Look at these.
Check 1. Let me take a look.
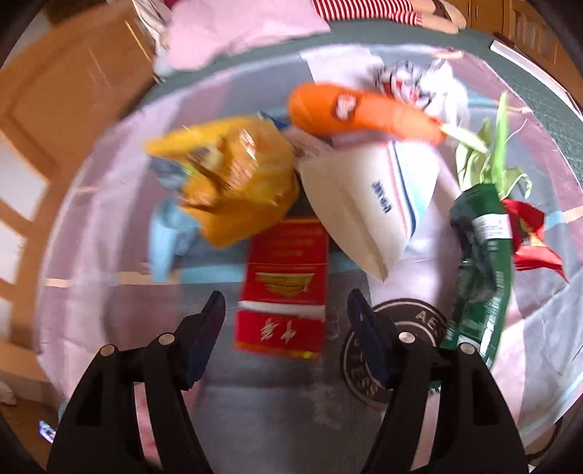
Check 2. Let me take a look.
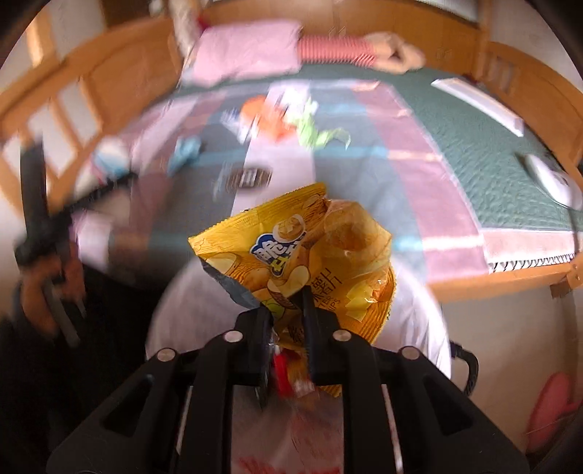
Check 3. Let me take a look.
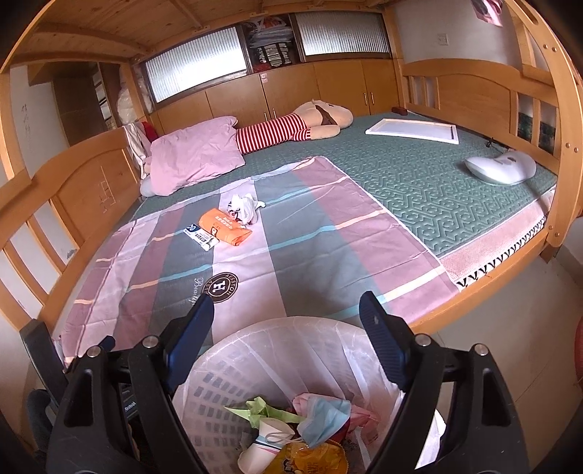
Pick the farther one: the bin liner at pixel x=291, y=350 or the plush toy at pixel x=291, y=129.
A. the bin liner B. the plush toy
B

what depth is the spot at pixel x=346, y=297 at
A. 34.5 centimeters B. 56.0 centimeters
A

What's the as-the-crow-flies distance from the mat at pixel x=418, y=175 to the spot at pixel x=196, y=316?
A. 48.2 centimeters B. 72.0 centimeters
B

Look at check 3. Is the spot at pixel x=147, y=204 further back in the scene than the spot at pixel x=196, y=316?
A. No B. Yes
B

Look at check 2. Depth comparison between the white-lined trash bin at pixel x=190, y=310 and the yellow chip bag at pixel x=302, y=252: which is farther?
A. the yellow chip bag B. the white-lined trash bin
B

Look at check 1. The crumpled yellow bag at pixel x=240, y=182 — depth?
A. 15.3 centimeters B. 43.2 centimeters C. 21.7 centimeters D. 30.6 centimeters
A

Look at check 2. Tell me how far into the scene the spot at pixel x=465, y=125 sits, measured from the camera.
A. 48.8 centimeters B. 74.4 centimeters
A

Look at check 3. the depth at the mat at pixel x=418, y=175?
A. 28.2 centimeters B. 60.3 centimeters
B

